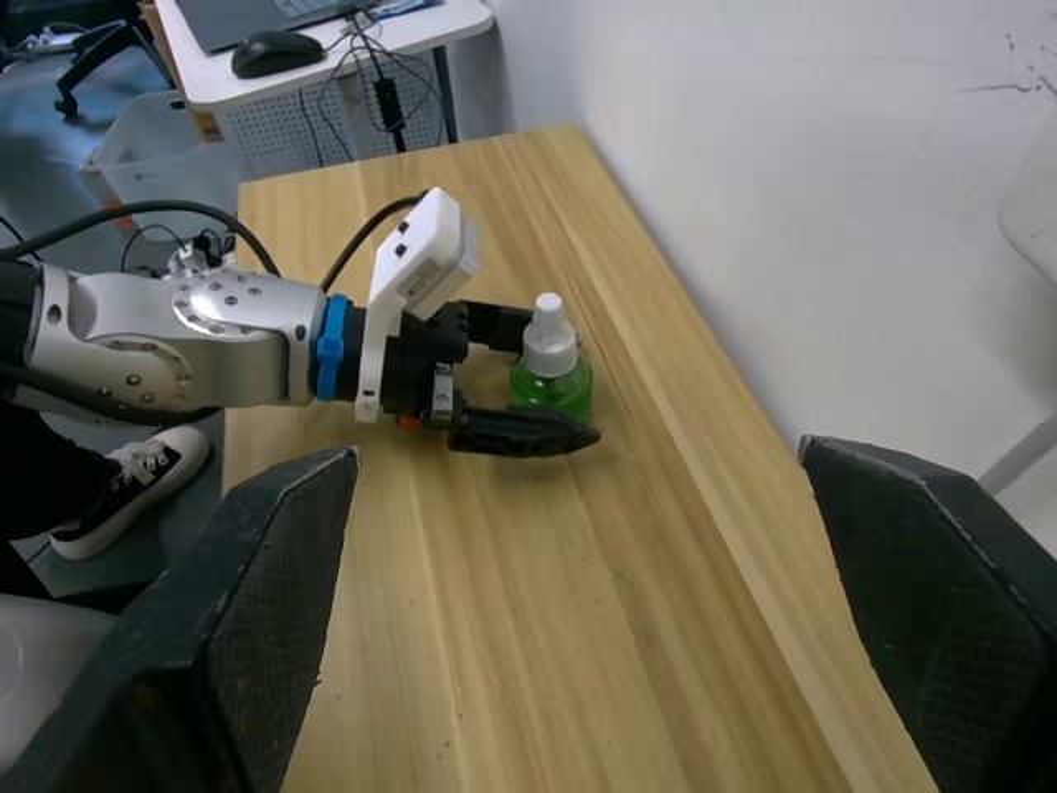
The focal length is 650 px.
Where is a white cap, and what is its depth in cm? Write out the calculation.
Pixel: (552, 354)
Opposite edges: (550, 293), (550, 377)
Apparent size = 377 - 293 = 84 px
Real size ≈ 4.6 cm
Depth = focal length · real size / apparent size = 650 · 4.6 / 84 = 35.6 cm
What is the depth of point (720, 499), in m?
0.331
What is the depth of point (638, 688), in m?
0.275
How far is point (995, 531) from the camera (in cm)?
6.7
